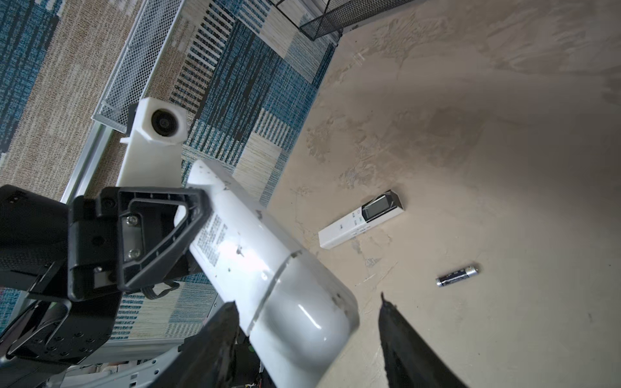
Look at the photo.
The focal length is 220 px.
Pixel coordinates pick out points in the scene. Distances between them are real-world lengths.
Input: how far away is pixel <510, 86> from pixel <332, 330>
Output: Roughly 34.2cm.
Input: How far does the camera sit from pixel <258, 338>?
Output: 10.4cm.
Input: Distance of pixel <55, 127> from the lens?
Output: Pixel <55, 127> sits about 42.9cm away.
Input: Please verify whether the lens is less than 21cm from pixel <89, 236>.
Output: yep
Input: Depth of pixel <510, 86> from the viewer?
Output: Its depth is about 26.4cm.
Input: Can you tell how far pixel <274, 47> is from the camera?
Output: Somewhere near 60.0cm.
